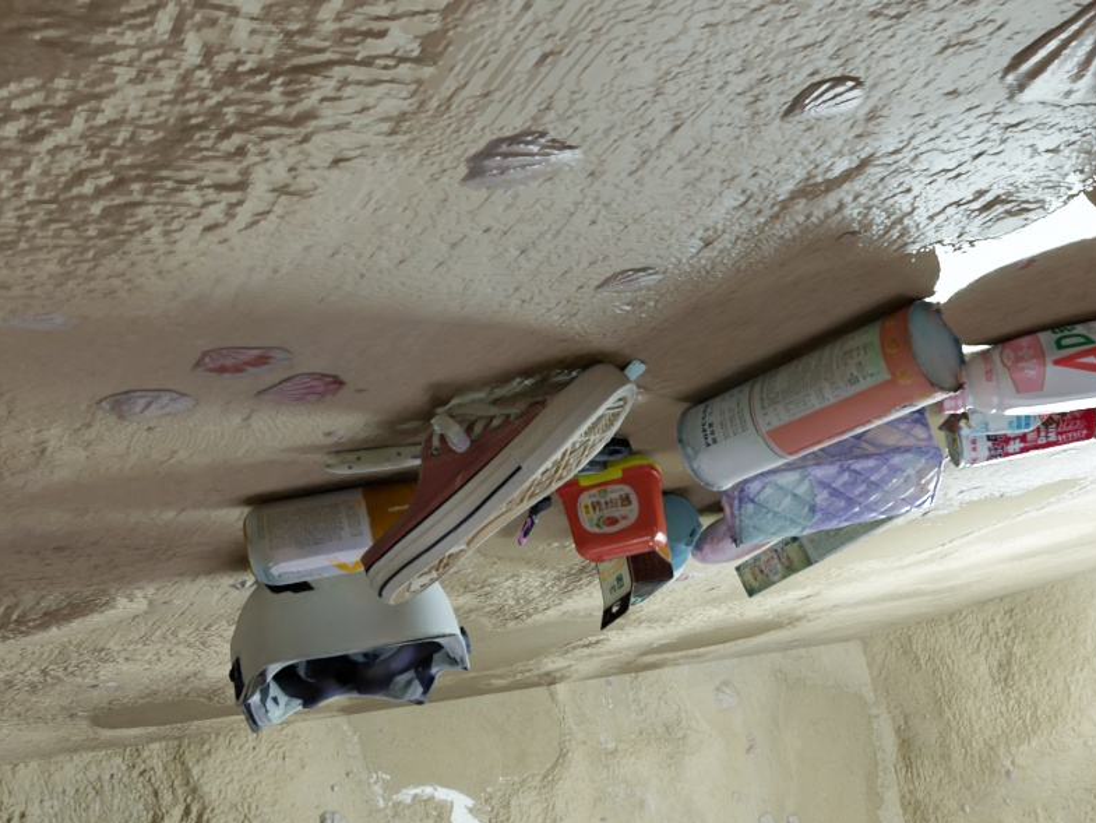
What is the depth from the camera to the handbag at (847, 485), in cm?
115.2
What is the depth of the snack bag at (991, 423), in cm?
114.9
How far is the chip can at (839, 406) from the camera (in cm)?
93.0
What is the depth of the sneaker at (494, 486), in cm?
88.9
